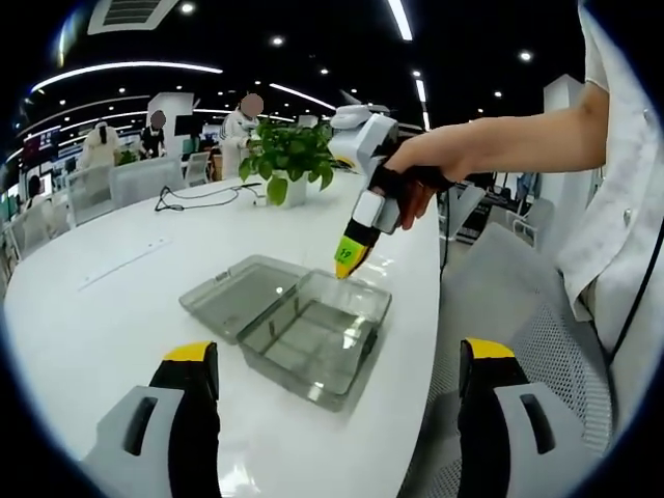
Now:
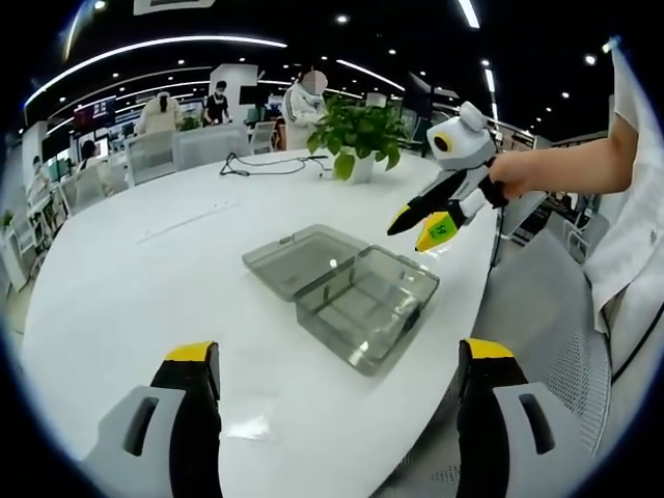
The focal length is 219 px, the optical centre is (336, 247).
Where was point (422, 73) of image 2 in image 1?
[353, 90]
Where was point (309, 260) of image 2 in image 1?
[250, 295]
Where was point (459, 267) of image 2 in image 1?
[408, 277]
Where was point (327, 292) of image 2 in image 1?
[272, 327]
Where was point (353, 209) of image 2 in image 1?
[289, 234]
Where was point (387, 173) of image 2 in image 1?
[321, 193]
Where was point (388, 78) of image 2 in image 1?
[319, 99]
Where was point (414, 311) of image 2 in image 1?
[370, 333]
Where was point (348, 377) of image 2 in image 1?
[313, 416]
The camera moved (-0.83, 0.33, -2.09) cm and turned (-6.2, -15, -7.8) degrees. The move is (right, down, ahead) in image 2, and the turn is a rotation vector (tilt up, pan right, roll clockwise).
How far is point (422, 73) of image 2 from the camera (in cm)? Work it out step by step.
In image 1: (353, 90)
Lens distortion: too large to triangulate
Estimated depth: about 349.7 cm
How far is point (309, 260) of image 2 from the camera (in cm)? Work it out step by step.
In image 1: (250, 295)
Lens distortion: too large to triangulate
Estimated depth: about 31.2 cm
